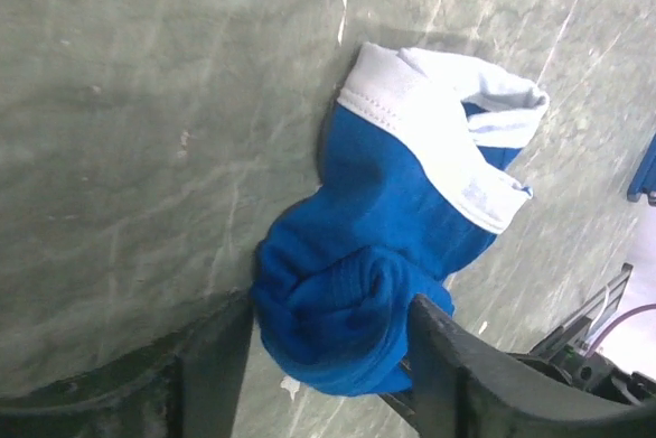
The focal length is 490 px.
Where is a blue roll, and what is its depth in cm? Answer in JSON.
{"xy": [364, 275], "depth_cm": 14.4}
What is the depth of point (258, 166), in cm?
13.6
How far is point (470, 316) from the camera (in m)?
0.301
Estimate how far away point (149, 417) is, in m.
0.076
